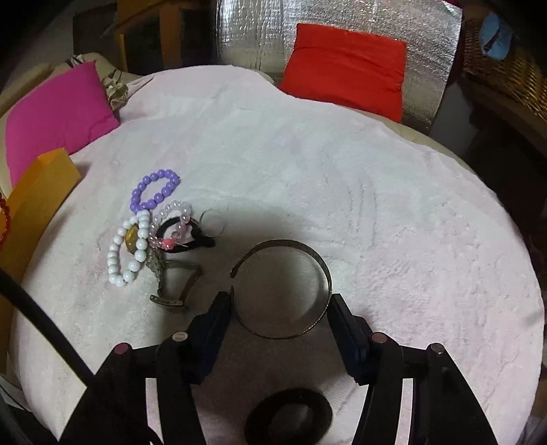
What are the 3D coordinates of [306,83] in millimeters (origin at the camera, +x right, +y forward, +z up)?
(89, 498, 471)

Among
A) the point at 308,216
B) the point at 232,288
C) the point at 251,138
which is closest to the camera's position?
the point at 232,288

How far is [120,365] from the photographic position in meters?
0.05

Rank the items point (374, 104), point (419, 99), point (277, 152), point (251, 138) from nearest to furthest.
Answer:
point (277, 152) < point (251, 138) < point (374, 104) < point (419, 99)

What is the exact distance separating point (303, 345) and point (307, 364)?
12 millimetres

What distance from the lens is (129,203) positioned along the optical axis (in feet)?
0.60

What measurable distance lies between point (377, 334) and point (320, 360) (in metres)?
0.05

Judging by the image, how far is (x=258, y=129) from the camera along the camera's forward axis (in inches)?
10.86

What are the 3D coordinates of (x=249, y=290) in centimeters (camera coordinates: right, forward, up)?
(-1.7, 13.1, -3.2)

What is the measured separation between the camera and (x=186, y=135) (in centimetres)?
27.1

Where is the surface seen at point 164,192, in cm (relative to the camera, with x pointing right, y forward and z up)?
(-10.8, 18.0, 4.6)

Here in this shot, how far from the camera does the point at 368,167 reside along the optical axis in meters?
0.23

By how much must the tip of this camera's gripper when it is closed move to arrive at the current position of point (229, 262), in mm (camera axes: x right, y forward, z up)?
(-34, 14, 22)

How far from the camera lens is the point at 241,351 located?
0.11m

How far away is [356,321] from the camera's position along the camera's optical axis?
0.09 meters

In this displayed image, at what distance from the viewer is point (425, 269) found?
0.488 ft

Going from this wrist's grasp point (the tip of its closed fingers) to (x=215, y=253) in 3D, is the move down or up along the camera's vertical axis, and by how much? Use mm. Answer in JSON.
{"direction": "up", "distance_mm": 28}

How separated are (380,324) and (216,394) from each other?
11.3cm

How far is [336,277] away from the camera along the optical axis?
140mm

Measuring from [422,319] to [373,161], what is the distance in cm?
19.8

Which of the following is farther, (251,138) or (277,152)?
(251,138)

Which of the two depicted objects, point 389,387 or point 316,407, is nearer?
point 389,387

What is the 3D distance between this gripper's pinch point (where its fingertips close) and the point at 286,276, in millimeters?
16

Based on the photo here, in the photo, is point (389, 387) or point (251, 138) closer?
point (389, 387)

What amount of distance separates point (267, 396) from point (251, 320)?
4.8cm

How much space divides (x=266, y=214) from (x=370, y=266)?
0.301 feet

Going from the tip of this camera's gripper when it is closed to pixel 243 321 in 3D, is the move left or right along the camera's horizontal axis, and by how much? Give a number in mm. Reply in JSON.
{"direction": "left", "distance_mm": 21}
